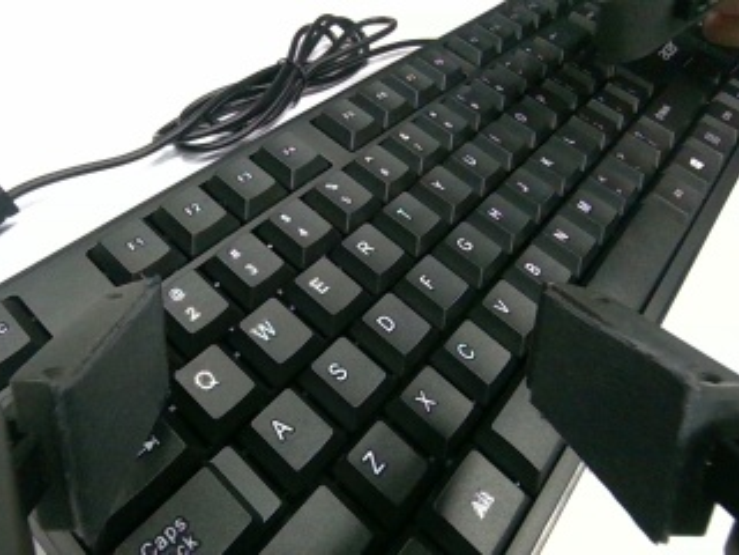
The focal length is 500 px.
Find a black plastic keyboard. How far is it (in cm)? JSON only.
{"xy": [513, 167], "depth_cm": 17.6}
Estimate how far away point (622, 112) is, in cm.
20.1
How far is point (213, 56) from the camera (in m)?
0.221
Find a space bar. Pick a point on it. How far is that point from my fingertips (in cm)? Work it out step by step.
Where the fingertips would meet: pixel (347, 310), depth ≈ 11.4 cm
Space bar: pixel (629, 274), depth ≈ 15.1 cm
Ahead = object depth − fingertip depth = 15.1 − 11.4 = 3.7 cm
Right of the fingertips ≈ 8.9 cm
Down from the fingertips ≈ -0.9 cm
Distance = √(ahead² + right² + down²) = √(3.7² + 8.9² + (-0.9)²) = 9.7 cm
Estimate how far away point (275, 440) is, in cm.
10.5
